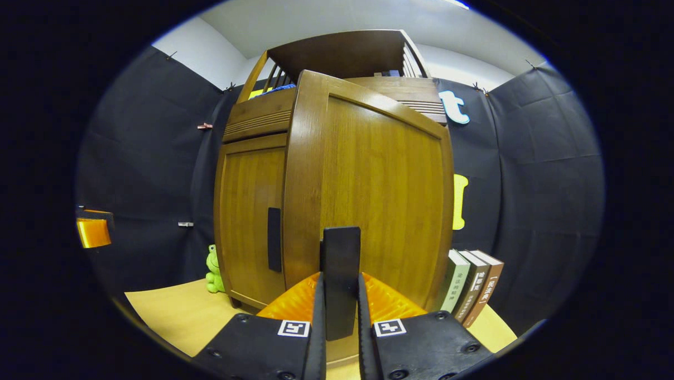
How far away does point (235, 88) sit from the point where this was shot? Depth: 97.1 centimetres.
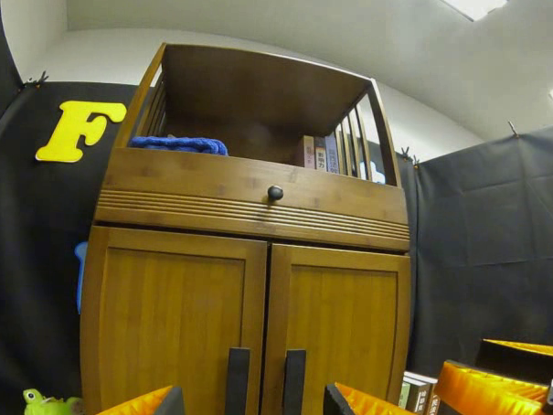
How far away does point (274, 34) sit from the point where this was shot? Depth: 183.8 centimetres.
